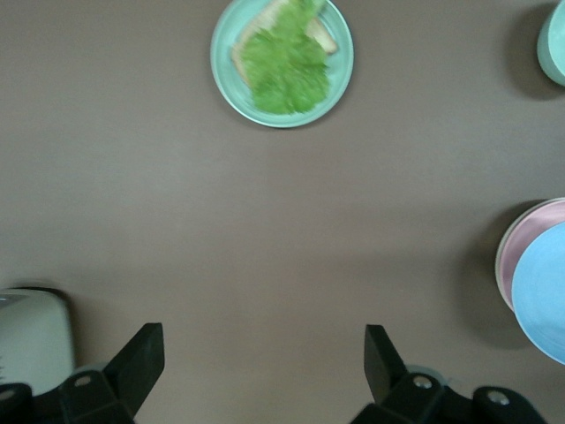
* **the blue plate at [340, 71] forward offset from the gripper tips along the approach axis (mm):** 343
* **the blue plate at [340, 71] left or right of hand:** right
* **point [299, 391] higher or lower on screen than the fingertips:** lower
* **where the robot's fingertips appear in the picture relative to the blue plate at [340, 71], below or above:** below
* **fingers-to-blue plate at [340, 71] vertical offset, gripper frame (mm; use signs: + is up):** 239
